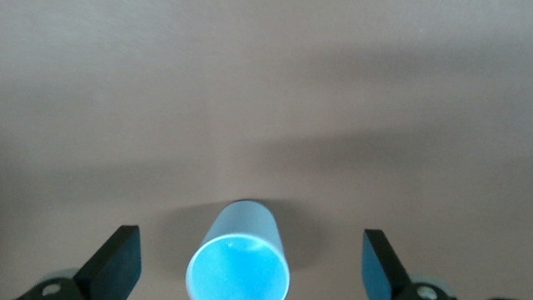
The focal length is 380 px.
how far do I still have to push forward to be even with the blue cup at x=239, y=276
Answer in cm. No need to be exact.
16 centimetres

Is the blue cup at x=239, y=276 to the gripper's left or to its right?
left

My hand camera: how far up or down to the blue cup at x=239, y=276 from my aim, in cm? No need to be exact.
10 centimetres down

